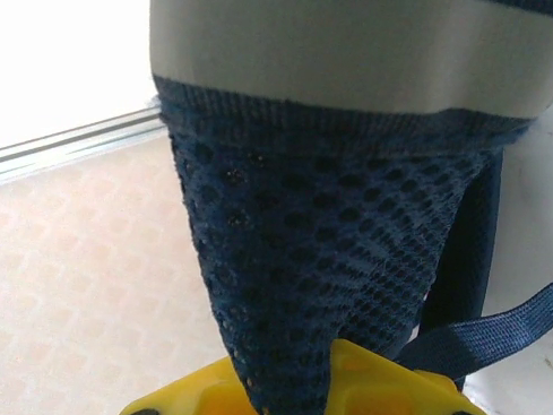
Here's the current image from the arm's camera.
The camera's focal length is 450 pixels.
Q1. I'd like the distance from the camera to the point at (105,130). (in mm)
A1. 724 mm.

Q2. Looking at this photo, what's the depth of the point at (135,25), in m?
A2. 0.552 m.

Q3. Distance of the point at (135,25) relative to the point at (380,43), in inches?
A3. 22.8 in.

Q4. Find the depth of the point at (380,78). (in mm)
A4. 46 mm.

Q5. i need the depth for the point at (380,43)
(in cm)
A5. 4.4 cm.

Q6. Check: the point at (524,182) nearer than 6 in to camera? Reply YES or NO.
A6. NO.

